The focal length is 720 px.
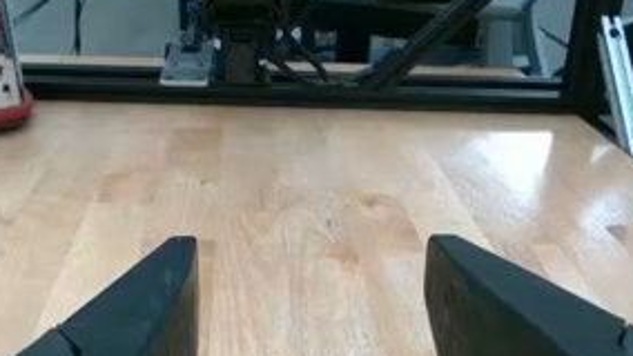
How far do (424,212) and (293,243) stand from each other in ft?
0.37

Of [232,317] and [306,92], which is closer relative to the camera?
[232,317]

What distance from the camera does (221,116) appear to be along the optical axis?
70.6 cm

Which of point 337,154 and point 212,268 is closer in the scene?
point 212,268

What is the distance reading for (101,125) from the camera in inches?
26.17

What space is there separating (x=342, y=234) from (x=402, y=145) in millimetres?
185

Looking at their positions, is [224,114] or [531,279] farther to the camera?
[224,114]

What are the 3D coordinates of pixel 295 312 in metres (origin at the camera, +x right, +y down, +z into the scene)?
(-0.013, 0.076, 0.417)

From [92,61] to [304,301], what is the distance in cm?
51.2

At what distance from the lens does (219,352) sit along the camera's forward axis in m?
0.38

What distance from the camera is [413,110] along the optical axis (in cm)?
76.1

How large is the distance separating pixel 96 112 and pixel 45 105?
0.193 ft

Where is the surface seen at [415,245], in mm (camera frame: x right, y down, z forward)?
(65, 45, 497)

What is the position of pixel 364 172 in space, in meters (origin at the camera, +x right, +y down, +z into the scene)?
(0.038, -0.005, 0.607)

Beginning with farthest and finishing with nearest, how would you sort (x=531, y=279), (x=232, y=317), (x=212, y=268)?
(x=212, y=268) → (x=232, y=317) → (x=531, y=279)

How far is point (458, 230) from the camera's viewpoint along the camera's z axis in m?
0.52

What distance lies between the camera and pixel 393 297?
0.44 meters

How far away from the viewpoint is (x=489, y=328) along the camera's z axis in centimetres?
8.8

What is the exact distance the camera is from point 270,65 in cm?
77.6

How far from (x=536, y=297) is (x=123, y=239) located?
1.381ft

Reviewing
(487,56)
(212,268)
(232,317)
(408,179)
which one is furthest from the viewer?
(487,56)

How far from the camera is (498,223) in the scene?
1.767 feet

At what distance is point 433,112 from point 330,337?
409 millimetres
